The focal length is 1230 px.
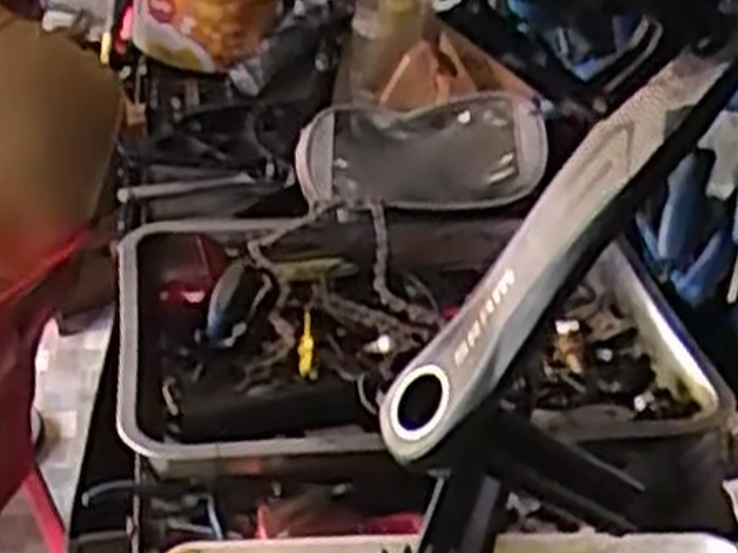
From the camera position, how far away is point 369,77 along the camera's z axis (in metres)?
1.31

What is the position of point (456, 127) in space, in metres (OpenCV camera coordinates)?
(0.068, -0.117, 0.977)

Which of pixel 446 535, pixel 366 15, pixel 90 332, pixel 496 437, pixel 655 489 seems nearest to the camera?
pixel 496 437

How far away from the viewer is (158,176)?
3.878 ft

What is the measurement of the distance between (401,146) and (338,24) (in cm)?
49.1

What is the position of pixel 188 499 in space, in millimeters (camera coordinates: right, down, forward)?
(-120, 149, 812)

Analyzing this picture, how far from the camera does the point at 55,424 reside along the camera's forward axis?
2077 millimetres

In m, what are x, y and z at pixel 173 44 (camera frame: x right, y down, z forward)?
(-0.220, -0.262, 1.379)

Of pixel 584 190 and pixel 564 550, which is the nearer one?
pixel 584 190

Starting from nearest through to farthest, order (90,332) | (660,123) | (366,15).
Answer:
(660,123) → (366,15) → (90,332)

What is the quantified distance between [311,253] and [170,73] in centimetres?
53.7

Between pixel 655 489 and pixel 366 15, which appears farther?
pixel 366 15

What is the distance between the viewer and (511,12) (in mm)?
420

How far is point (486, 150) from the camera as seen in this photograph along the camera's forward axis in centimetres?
98.1

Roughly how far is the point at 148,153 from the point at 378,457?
1.753 feet

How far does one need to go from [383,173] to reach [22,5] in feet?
1.63

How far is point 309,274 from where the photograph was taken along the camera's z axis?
3.187 ft

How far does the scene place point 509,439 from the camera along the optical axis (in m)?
0.53

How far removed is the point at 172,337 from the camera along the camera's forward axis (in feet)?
2.85

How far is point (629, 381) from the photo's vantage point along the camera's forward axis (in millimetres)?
843

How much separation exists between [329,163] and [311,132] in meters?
0.03

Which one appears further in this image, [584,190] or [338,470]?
[338,470]

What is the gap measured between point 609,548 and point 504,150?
375 millimetres
